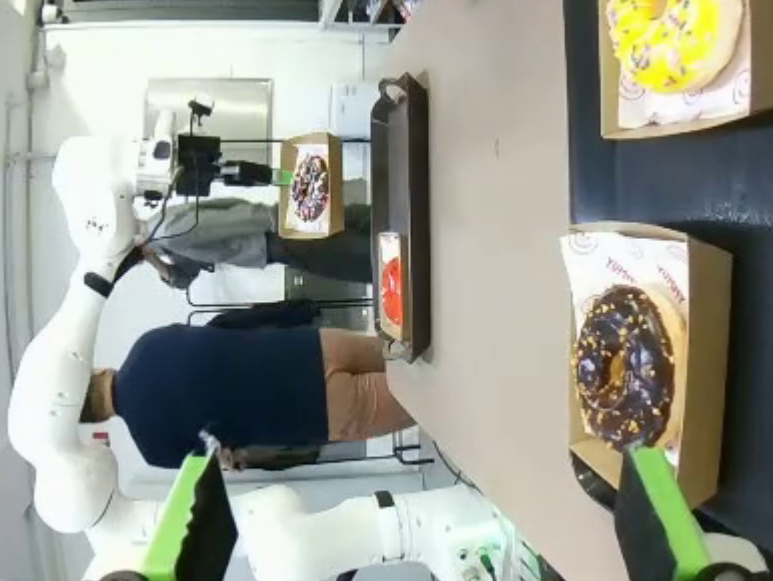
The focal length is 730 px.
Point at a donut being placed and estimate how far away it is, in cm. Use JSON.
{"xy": [309, 193], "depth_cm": 102.7}
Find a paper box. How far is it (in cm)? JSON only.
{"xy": [317, 143], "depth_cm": 102.6}
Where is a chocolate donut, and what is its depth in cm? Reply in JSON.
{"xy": [625, 353], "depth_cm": 37.9}
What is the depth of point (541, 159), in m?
0.58
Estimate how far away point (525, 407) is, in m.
0.62
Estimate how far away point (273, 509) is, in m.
1.03
